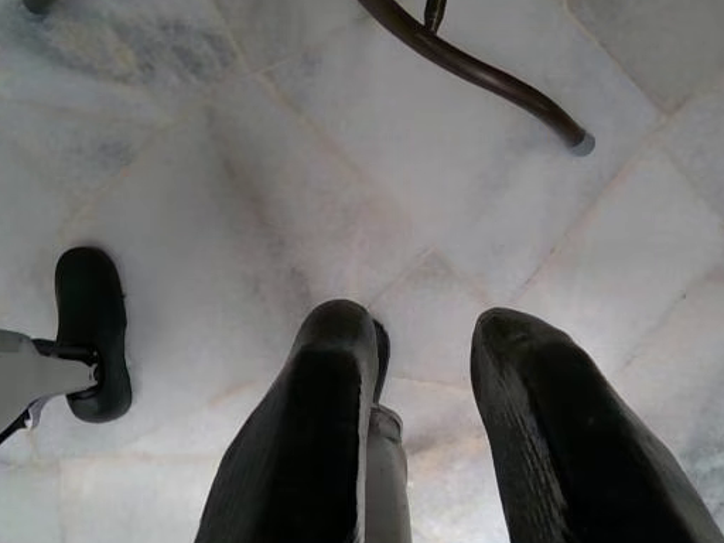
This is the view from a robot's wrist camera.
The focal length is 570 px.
point <407, 306> distance to camera: 655 mm
the tiled floor @ <270, 178> camera depth: 659 mm
depth to point <427, 494>: 651 mm
estimated depth of point <60, 436>: 663 mm
distance from the tiled floor @ <270, 178> to point <103, 57>: 238 mm
